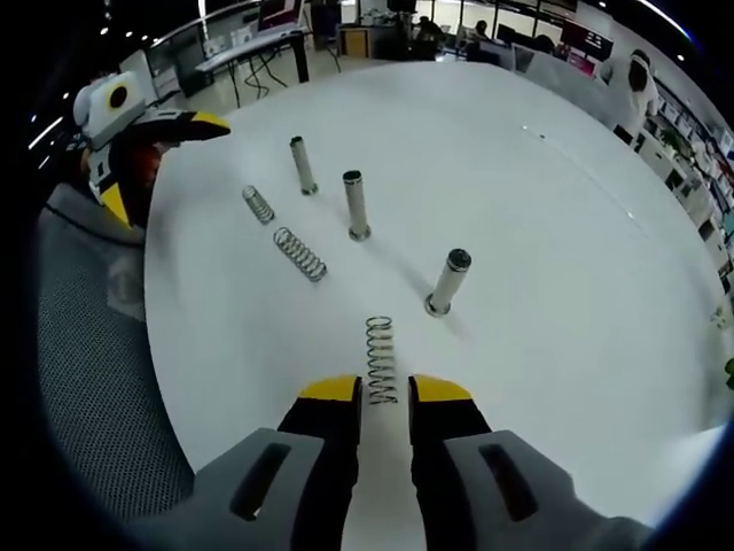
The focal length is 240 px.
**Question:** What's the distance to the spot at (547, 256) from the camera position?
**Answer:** About 17.2 cm.

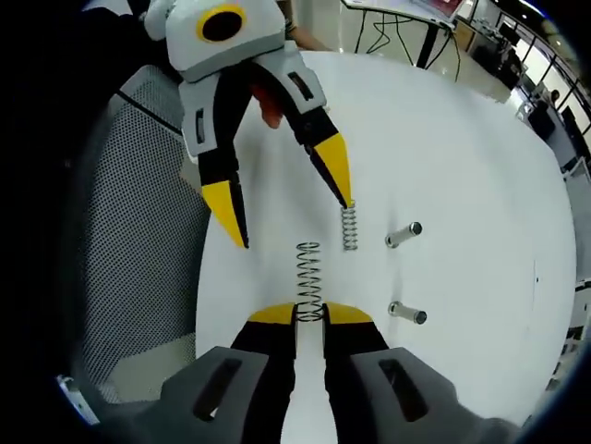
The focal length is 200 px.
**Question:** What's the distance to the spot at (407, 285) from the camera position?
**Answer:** About 18.2 cm.

